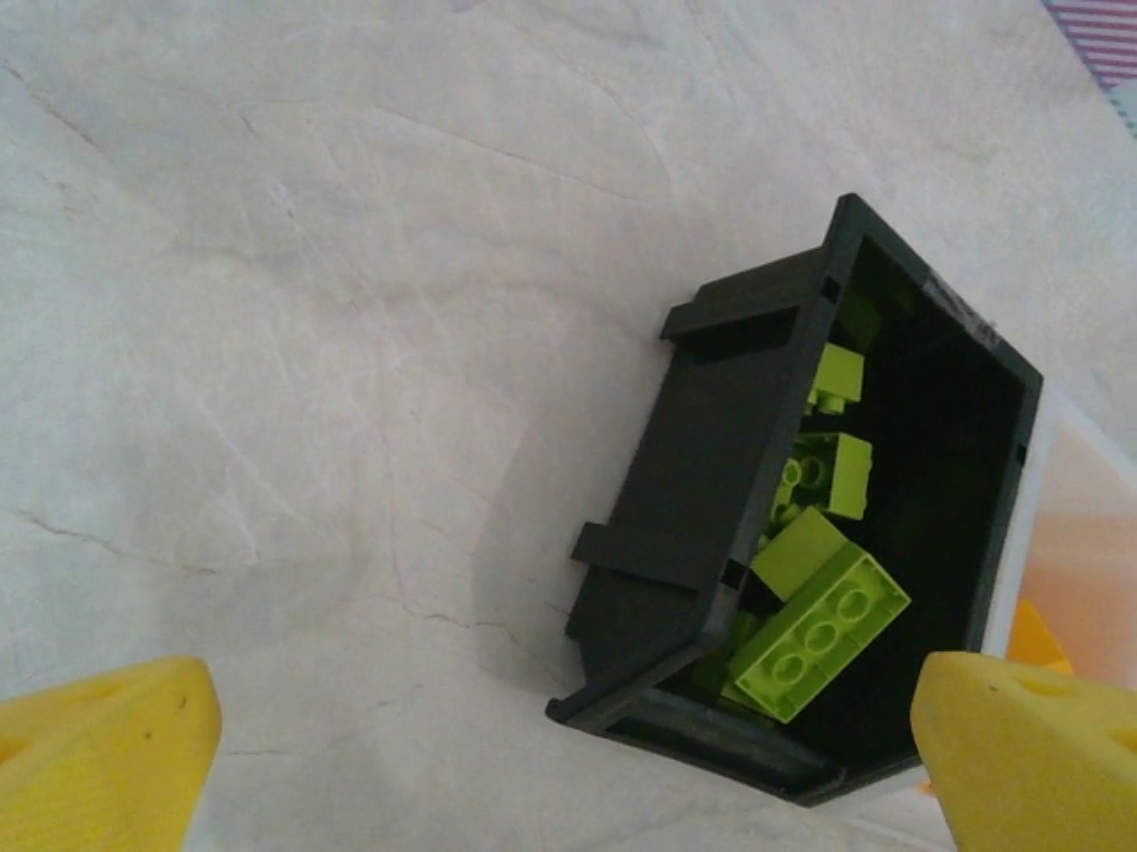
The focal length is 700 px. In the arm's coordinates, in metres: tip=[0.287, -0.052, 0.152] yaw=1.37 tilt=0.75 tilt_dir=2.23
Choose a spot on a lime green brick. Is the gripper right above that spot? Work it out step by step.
Lime green brick: at (842, 607)
Where the gripper would land: (328, 582)
Error right in the image ≈ 0.164 m
Error up in the image ≈ -0.016 m
Image right, in the arm's axes = (cos(yaw), sin(yaw)) = (cos(1.37), sin(1.37)) = (0.199, 0.980)
Image up, in the arm's axes = (-sin(yaw), cos(yaw)) = (-0.980, 0.199)
Move = error right * image right + error up * image up = 0.164 * (0.199, 0.980) + (-0.016) * (-0.980, 0.199) = (0.048, 0.158) m
Goal = tip + move = (0.287, -0.052) + (0.048, 0.158) = (0.335, 0.106) m
Distance to move = sqrt(0.048^2 + 0.158^2) = 0.165 m
Lined up (within 0.02 m)? 0.165 >= 0.02, so no
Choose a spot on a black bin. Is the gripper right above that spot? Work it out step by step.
Black bin: at (946, 412)
Where the gripper would land: (328, 582)
Error right in the image ≈ 0.224 m
Error up in the image ≈ 0.056 m
Image right, in the arm's axes = (cos(yaw), sin(yaw)) = (cos(1.37), sin(1.37)) = (0.199, 0.980)
Image up, in the arm's axes = (-sin(yaw), cos(yaw)) = (-0.980, 0.199)
Move = error right * image right + error up * image up = 0.224 * (0.199, 0.980) + 0.056 * (-0.980, 0.199) = (-0.010, 0.231) m
Goal = tip + move = (0.287, -0.052) + (-0.010, 0.231) = (0.277, 0.179) m
Distance to move = sqrt((-0.010)^2 + 0.231^2) = 0.231 m
Lined up (within 0.02 m)? 0.231 >= 0.02, so no
